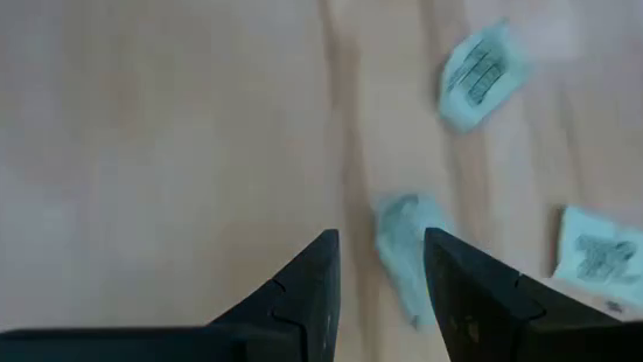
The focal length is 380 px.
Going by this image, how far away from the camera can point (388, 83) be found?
0.159 meters

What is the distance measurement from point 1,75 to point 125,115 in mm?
39

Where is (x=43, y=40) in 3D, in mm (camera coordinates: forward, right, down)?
(133, -95, -48)

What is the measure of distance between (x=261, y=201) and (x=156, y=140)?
1.67 inches

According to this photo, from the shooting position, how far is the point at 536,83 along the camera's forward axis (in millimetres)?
176

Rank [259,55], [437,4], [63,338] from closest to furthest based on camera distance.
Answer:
[63,338]
[259,55]
[437,4]

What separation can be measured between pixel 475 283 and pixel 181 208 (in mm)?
101

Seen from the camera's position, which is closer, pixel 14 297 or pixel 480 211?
pixel 14 297

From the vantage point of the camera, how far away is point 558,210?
168 millimetres

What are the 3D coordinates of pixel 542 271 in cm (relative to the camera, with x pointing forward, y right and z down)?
(16.1, 9.8, 4.0)

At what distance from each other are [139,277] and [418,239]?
0.329 feet

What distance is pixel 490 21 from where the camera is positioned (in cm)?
17.5

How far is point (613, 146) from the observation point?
0.590ft

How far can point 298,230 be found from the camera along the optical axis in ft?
0.465

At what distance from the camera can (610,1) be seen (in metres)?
0.195

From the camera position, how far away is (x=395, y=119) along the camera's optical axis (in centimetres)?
15.7

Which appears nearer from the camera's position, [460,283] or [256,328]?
[256,328]
